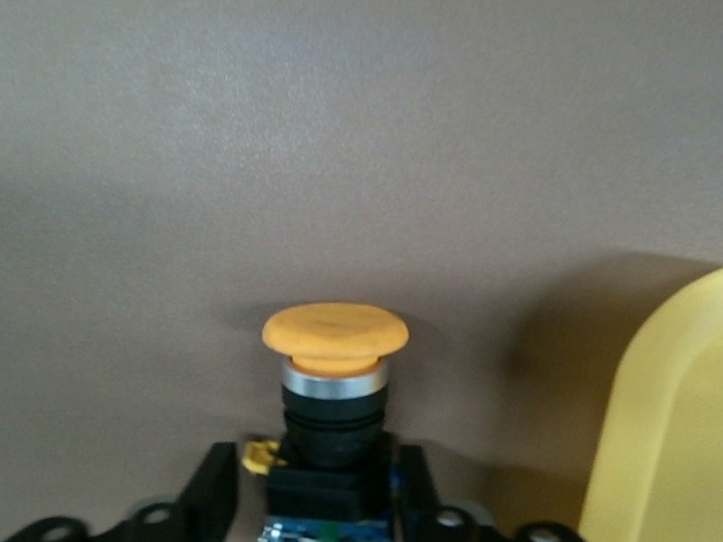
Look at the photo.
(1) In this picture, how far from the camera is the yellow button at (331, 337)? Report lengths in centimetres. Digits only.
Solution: 13.2
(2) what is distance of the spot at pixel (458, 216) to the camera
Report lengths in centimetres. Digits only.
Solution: 15.3
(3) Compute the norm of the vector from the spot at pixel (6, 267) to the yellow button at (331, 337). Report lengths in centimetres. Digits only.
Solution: 11.6
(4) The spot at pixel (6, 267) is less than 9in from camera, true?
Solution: Yep.
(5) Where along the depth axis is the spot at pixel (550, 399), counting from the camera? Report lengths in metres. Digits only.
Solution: 0.156
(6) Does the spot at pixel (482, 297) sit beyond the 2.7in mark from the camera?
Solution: Yep.
